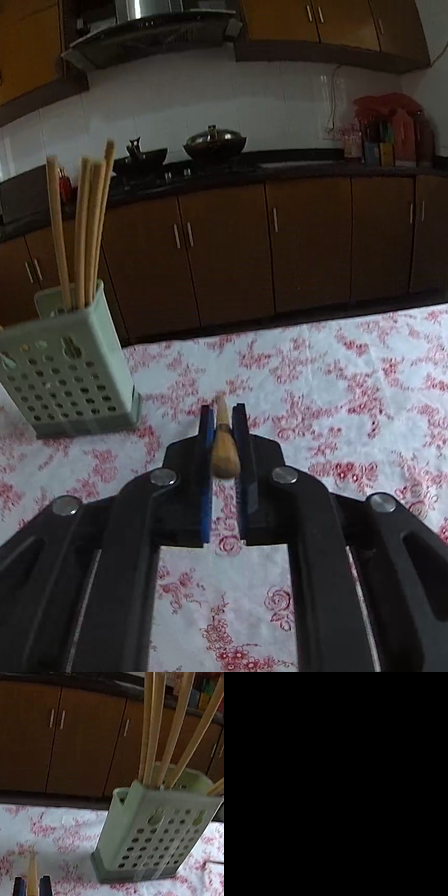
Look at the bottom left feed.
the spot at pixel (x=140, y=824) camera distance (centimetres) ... 27
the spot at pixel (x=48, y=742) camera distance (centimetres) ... 140
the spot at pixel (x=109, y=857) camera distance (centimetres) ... 29
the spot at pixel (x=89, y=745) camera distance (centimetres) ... 149
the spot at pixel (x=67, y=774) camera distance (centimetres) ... 153
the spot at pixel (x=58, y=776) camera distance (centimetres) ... 152
